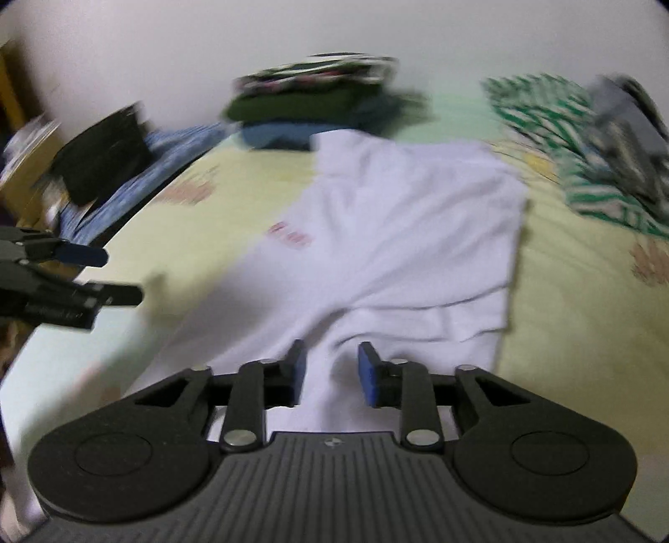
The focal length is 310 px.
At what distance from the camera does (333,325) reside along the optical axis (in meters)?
0.208

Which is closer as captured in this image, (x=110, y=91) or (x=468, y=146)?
(x=468, y=146)

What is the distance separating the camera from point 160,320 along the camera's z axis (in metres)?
0.247

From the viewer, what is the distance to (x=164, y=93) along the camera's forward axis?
2.453 feet

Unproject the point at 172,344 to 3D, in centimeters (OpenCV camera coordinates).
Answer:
(-13.2, 6.0, 22.6)

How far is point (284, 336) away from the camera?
8.28 inches

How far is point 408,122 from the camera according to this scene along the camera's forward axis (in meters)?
0.444

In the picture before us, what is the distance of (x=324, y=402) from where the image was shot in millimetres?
170

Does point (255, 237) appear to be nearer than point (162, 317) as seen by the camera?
No

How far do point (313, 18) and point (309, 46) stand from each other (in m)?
0.066

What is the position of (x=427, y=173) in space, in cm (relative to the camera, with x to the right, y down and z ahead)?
(8.6, -9.0, 26.7)

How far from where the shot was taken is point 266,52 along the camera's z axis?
1.814ft

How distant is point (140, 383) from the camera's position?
0.204 meters

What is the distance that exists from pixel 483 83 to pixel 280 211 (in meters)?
0.399

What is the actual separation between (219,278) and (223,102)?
0.661 metres

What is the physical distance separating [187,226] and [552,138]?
480 mm

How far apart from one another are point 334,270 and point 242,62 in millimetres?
644

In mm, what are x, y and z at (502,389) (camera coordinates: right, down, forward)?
(46, 32, 72)

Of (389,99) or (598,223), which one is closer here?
(598,223)

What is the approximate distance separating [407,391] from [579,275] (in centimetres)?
22.2

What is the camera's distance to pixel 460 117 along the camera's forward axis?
434 mm

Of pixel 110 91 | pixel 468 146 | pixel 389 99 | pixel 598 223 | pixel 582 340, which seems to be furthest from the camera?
pixel 110 91

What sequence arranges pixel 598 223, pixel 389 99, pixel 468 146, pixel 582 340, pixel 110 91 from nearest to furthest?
1. pixel 582 340
2. pixel 598 223
3. pixel 468 146
4. pixel 389 99
5. pixel 110 91
